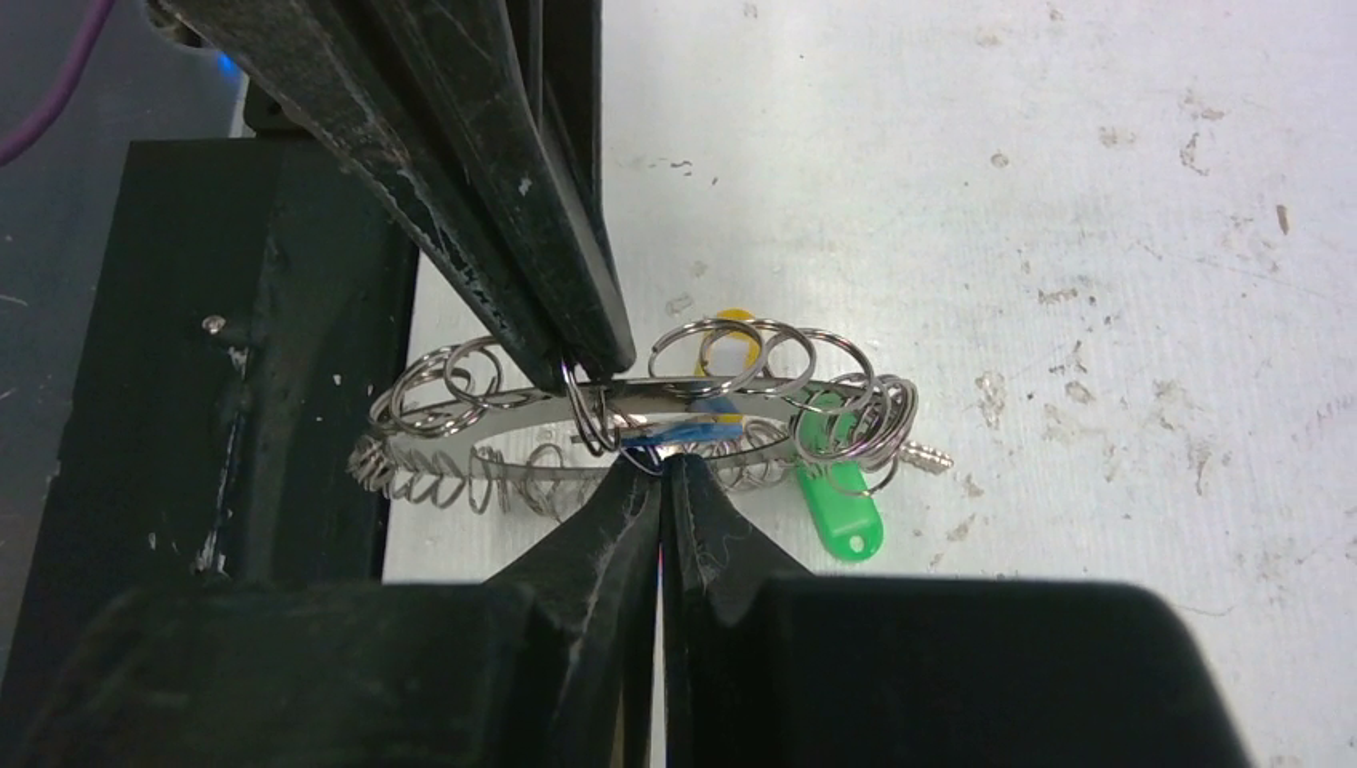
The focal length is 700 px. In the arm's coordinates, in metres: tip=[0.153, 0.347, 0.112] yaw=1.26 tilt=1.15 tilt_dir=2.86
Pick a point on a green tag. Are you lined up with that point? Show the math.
Green tag: pixel (845, 516)
Where the gripper would land, going straight down: (683, 515)
Error right in the picture ≈ 0.057 m
Error up in the picture ≈ -0.001 m
Picture right, in the arm's axes = (cos(yaw), sin(yaw)) = (cos(1.26), sin(1.26)) = (0.306, 0.952)
Picture up, in the arm's axes = (-sin(yaw), cos(yaw)) = (-0.952, 0.306)
Move = error right × picture right + error up × picture up = 0.057 × (0.306, 0.952) + (-0.001) × (-0.952, 0.306) = (0.018, 0.054) m
Target = tip + move = (0.153, 0.347) + (0.018, 0.054) = (0.171, 0.401) m
Distance to move = √(0.018² + 0.054²) = 0.057 m
Lined up (within 0.02 m)? 0.057 ≥ 0.02, so no
